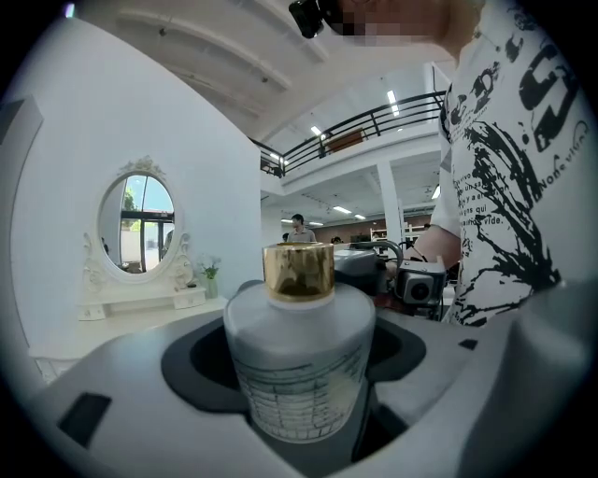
depth of the shiny gold cap @ (298, 271)
Round it. Spell it out.

eight centimetres

What's the distance to the spot at pixel (273, 116) from the camera position? Round it. Spell it out.

three hundred forty centimetres

Need depth of the spot at pixel (295, 365) from the camera. Round it. Spell it out.

five centimetres

